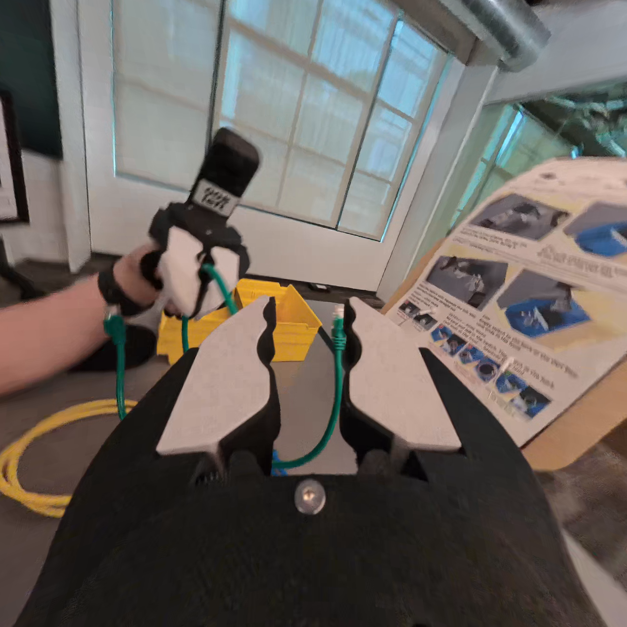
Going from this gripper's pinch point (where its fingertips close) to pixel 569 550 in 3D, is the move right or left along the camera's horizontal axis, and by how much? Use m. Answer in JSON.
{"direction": "right", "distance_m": 0.346}

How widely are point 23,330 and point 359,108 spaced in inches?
133.53

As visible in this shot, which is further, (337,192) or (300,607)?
(337,192)

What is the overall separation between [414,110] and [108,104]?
2.97 meters

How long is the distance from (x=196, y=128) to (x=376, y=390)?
302.3cm

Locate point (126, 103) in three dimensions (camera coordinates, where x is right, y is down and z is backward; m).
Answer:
(-1.509, -1.694, -2.124)

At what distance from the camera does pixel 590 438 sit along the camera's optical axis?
0.26 meters

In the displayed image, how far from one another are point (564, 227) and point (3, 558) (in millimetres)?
688

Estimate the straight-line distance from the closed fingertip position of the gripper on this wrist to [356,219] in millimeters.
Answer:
3451

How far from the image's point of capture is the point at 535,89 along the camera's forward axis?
2.38m

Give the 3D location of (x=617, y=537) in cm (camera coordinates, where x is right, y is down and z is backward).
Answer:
(143.0, 105.2, -123.7)

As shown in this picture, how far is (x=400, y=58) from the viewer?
8.816ft

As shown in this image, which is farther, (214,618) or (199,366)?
(199,366)

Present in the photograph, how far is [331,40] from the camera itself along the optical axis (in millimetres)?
2417

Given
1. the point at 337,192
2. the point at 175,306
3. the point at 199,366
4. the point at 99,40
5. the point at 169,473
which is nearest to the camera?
the point at 169,473

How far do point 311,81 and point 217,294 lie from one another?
10.435 ft

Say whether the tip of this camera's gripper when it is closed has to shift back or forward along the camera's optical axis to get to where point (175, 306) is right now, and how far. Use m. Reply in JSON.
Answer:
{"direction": "forward", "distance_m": 0.131}

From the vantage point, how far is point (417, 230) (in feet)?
10.90

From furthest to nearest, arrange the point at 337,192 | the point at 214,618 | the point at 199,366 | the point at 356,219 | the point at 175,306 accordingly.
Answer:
the point at 356,219 > the point at 337,192 > the point at 175,306 > the point at 199,366 > the point at 214,618

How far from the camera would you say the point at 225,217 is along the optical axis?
0.29 meters

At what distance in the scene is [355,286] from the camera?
3733mm

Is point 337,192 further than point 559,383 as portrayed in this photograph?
Yes

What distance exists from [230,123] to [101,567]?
3075mm

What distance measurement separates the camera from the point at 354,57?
8.334ft

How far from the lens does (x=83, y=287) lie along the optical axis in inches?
12.15

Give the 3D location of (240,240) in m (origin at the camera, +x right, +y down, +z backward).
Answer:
(-0.078, -0.078, -0.280)

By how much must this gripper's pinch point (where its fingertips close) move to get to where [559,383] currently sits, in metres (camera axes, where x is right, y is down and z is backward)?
(0.275, 0.084, -0.147)
